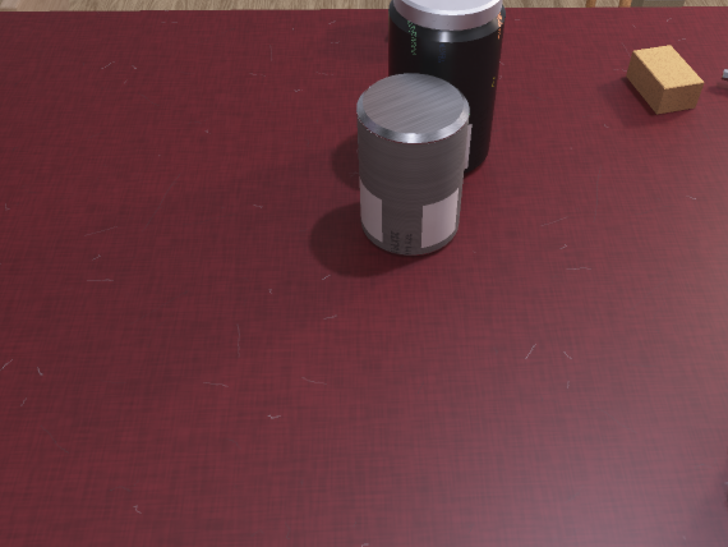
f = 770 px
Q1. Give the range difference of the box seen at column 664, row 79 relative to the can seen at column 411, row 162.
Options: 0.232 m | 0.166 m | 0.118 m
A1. 0.166 m

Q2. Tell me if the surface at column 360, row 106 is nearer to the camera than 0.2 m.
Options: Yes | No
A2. No

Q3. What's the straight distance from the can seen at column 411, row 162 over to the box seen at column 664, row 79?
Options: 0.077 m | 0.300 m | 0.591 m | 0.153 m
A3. 0.300 m

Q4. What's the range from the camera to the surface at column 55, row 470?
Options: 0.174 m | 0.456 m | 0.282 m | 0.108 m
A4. 0.456 m

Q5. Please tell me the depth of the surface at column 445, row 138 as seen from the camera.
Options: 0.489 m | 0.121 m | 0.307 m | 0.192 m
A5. 0.489 m

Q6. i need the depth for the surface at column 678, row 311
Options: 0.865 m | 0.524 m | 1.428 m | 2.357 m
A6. 0.524 m

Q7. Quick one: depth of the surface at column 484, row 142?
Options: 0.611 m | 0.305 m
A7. 0.611 m

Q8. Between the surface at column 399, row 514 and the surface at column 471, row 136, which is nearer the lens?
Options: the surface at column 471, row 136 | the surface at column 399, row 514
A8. the surface at column 399, row 514

